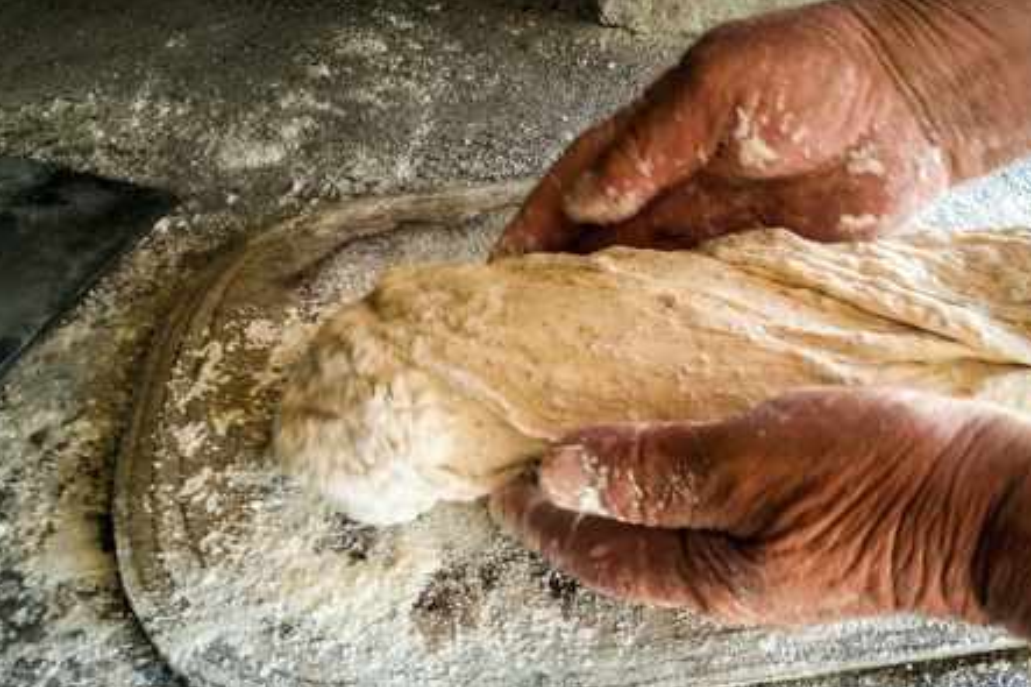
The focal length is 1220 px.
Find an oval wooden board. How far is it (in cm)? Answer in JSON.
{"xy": [401, 585], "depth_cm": 39.7}
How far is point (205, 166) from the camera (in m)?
0.532
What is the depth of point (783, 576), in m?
0.332
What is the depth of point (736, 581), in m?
0.339
